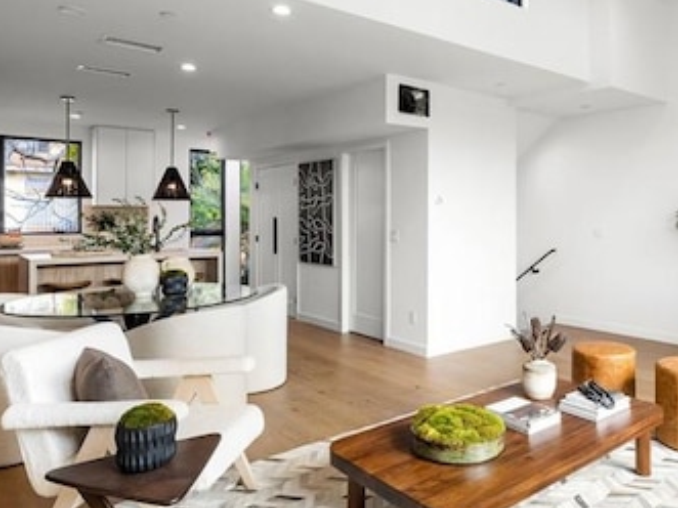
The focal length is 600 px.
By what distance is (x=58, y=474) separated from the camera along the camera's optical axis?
227 cm

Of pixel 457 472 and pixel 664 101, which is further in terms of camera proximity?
pixel 664 101

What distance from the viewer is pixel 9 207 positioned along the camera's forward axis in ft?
30.2

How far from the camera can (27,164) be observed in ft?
30.5

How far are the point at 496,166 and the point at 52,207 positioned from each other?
21.1 ft

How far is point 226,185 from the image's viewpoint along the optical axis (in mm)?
10495

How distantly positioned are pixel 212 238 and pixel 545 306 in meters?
5.89

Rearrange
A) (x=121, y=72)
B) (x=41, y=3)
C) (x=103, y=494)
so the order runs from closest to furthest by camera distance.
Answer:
(x=103, y=494)
(x=41, y=3)
(x=121, y=72)

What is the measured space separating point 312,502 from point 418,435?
780mm

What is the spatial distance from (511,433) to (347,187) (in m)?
4.49

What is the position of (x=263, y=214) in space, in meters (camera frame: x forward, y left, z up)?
(8.57, 0.94, 0.56)

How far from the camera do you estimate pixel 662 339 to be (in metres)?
5.77

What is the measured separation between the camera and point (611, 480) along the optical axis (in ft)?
9.25

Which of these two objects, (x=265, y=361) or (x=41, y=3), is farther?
(x=265, y=361)

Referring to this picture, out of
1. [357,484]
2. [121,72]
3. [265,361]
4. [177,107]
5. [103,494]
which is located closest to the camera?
[103,494]

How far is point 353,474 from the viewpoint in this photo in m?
2.42

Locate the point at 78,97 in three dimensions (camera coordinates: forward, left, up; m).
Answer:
(7.01, 2.64, 1.68)

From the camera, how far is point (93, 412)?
249cm

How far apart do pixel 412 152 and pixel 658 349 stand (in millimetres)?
3142

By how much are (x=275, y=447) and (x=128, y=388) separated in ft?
3.79

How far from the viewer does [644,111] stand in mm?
5815

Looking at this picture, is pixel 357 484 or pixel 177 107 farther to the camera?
pixel 177 107

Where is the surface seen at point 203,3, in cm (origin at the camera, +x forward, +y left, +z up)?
(364, 74, 145)
